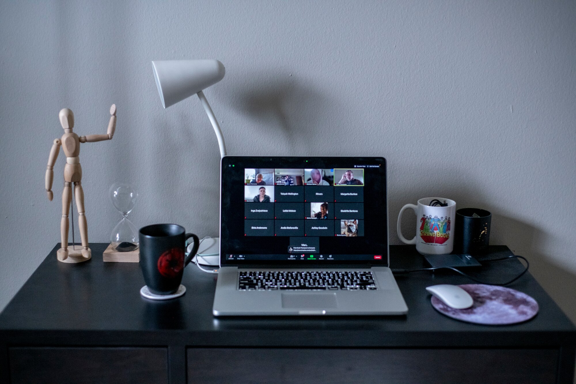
[request] Looking at this photo, what's the depth of the laptop keyboard?
[A] 6.80 metres
[B] 1.47 metres
[C] 3.16 metres
[reply] B
[request] Camera distance of the wooden artist mannequin?
[A] 0.78 metres
[B] 6.51 metres
[C] 1.58 metres
[D] 3.20 metres
[reply] C
[request] In three-dimensional space, how far apart are the black cable at (469, 275) and the wooden artist mannequin at (75, 179)?
[A] 0.42 metres
[B] 0.87 metres
[reply] B
[request] How far away does the spot at (366, 44) sit from the point where this was shot?
[A] 1.65 metres
[B] 2.96 metres
[C] 0.92 metres
[D] 5.31 metres
[reply] A
[request] Depth reading at the white desk lamp at (181, 89)?
[A] 2.58 metres
[B] 1.52 metres
[reply] B
[request] Tell me the distance from the viewpoint to the hourglass.
[A] 1.64 metres
[B] 0.90 metres
[reply] A
